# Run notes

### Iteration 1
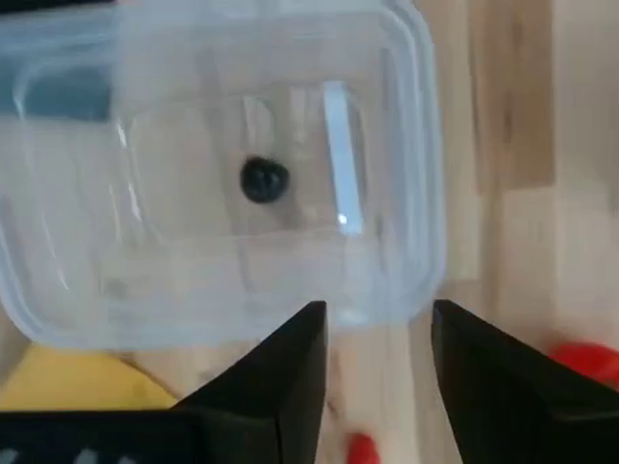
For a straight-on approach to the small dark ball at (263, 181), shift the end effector 2.1 inches left and 0.2 inches up.
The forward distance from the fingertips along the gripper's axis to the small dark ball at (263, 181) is 5.2 inches.

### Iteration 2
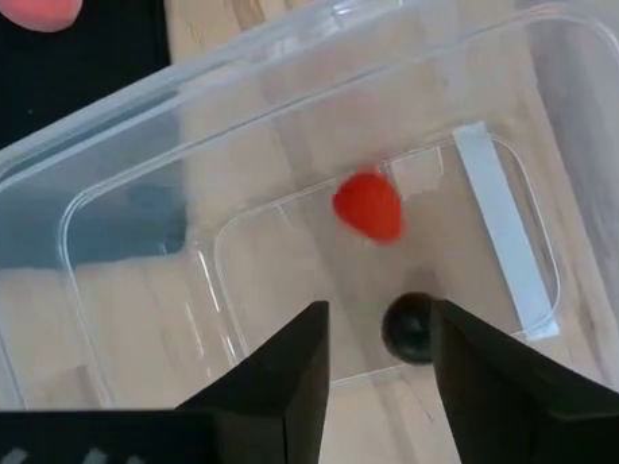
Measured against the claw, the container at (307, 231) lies left.

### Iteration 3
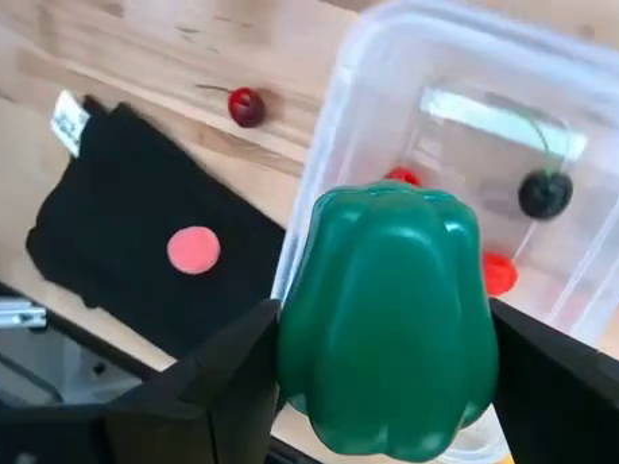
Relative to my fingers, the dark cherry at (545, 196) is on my right.

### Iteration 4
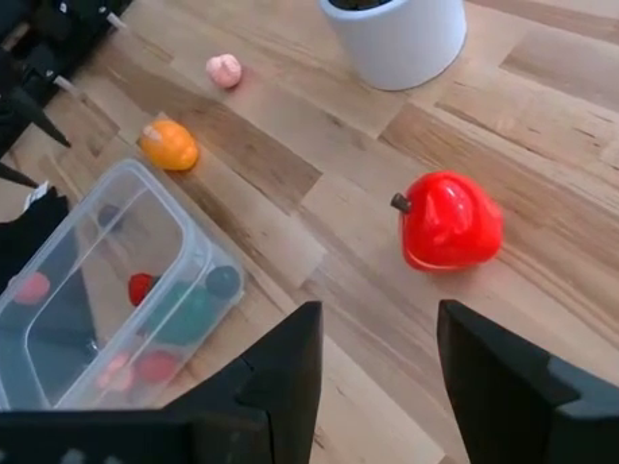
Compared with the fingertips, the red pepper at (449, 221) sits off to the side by 1.8 inches right.
